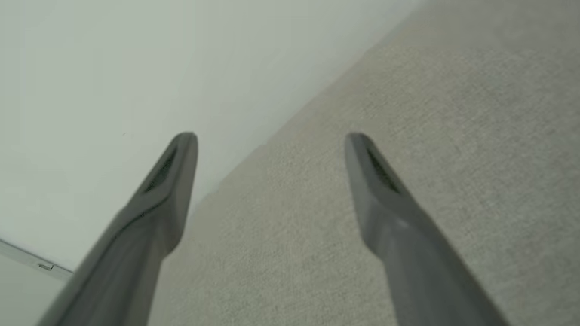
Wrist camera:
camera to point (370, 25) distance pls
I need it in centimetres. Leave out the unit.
58.8

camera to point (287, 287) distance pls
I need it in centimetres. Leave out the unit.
29.5

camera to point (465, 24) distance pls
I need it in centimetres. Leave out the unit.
30.5

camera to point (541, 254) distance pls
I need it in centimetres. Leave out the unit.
18.0

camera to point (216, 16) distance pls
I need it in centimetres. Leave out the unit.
57.5

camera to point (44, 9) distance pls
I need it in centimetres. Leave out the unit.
56.4

